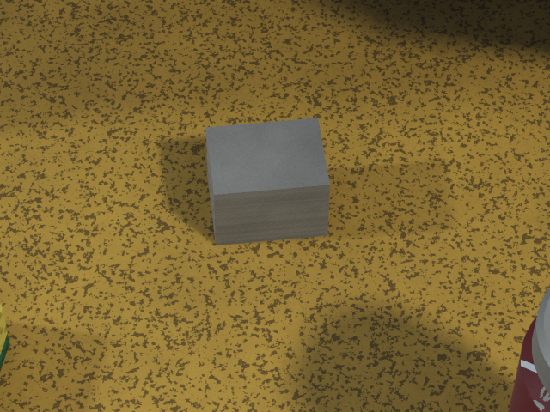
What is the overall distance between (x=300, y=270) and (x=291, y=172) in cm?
4.0

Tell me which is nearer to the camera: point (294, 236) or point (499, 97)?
point (294, 236)

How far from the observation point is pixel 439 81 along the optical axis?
736mm

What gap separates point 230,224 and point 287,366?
6.4 cm

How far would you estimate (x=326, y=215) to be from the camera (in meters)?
0.67

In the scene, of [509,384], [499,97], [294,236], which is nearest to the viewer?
[509,384]

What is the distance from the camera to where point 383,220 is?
2.257ft

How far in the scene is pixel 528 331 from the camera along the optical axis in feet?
1.74

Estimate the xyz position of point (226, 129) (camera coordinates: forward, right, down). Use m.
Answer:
(0.675, -0.019, -0.030)

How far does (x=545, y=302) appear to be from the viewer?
20.20 inches

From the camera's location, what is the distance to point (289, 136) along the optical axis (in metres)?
0.67

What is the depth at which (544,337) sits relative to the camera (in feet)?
1.66

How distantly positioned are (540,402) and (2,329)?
21.8 cm

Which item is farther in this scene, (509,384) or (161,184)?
(161,184)

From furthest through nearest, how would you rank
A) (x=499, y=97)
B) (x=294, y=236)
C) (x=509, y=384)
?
(x=499, y=97) > (x=294, y=236) > (x=509, y=384)

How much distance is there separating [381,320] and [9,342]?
0.14 meters

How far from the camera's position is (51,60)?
74.3cm

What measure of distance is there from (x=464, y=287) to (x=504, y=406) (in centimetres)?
5.6

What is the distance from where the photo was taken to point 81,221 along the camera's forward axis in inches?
27.04

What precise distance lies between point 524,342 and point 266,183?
0.16 meters

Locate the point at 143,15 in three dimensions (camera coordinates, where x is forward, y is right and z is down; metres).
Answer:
(0.760, -0.058, -0.085)

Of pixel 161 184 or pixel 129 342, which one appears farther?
pixel 161 184

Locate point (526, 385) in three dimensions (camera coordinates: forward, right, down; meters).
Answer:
(0.517, 0.076, 0.055)
